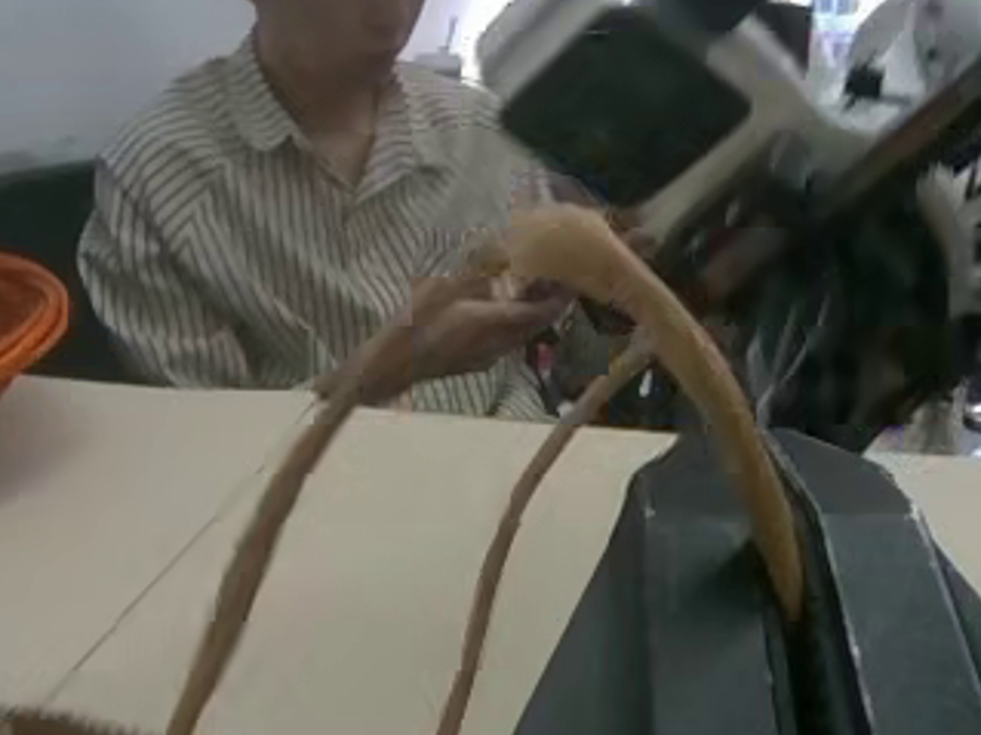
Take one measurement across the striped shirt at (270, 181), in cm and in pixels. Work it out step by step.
Real size ≈ 25.4 cm
Edge pixels: (185, 77), (383, 321)
Size in pixels = √((383 − 185)² + (321 − 77)²) = 314 px
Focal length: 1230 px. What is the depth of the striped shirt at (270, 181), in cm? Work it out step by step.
Depth = focal length × real size / size in pixels = 1230 × 25.4 / 314 = 99.5 cm
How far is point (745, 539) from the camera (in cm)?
7.5
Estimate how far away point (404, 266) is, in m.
1.03
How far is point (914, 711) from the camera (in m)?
0.06
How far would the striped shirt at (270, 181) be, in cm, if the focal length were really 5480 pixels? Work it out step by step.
Depth = focal length × real size / size in pixels = 5480 × 25.4 / 314 = 443.3 cm
